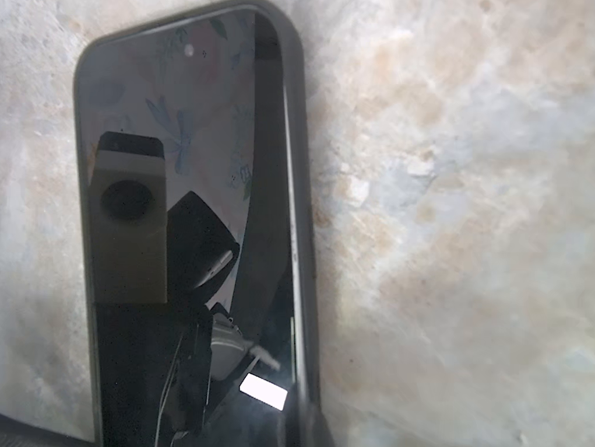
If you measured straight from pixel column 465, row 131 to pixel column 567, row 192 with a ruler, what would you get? 1.0 inches
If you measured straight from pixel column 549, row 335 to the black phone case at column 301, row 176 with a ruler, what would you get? 2.6 inches
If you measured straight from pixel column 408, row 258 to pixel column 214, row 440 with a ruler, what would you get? 2.9 inches
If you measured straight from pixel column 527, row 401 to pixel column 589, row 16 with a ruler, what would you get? 3.1 inches
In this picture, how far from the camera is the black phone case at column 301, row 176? 4.0 inches
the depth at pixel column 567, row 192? 3.3 inches
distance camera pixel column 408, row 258 3.9 inches
